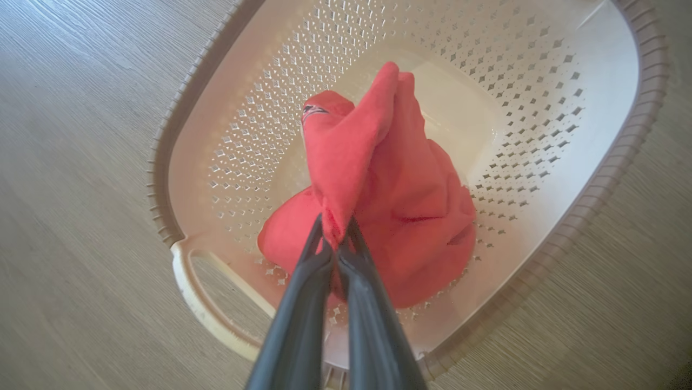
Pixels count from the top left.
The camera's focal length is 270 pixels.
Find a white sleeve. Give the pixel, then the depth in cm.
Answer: I can't see the white sleeve here.
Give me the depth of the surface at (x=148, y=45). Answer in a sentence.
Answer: Along the camera's viewing axis, the surface at (x=148, y=45) is 38.5 cm out.
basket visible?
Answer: Yes
